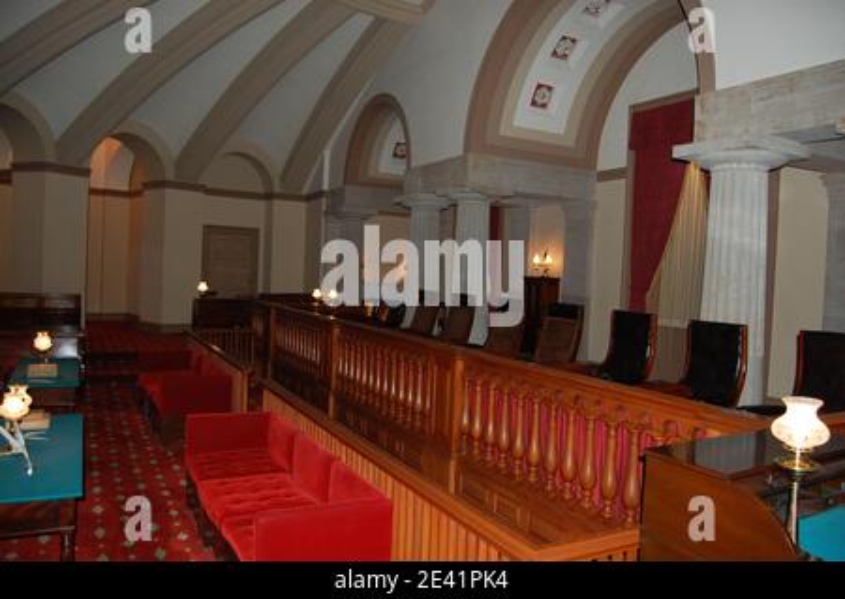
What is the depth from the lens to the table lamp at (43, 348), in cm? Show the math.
Opposite edges: (43, 330), (43, 362)
Real size parallel to the image plane ~ 33.5 cm
Size in pixels = 362 - 330 = 32 px
Focal length ~ 630 px
Depth = focal length * real size / size in pixels = 630 * 33.5 / 32 = 659.5 cm
